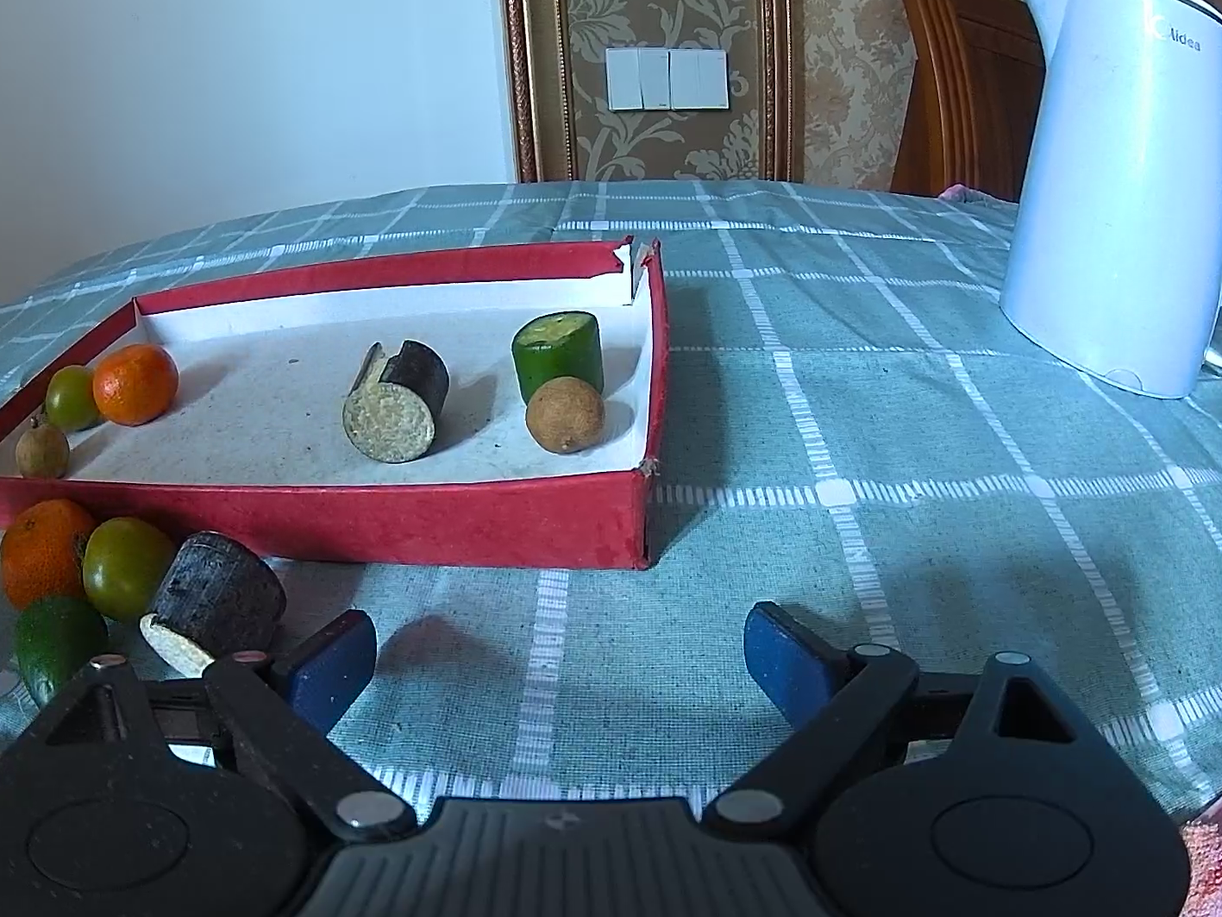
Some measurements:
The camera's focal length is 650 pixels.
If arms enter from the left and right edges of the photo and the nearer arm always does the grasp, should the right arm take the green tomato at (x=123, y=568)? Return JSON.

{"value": "no"}

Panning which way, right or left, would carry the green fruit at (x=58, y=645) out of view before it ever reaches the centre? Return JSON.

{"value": "right"}

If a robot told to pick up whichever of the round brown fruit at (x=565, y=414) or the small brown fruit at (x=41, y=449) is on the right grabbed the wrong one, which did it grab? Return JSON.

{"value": "the small brown fruit"}

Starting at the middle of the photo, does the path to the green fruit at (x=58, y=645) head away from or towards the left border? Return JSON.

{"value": "towards"}

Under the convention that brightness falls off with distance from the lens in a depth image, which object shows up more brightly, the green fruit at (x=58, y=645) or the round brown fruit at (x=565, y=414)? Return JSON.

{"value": "the green fruit"}

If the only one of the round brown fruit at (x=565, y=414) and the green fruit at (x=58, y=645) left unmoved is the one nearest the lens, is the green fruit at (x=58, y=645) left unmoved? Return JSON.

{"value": "yes"}

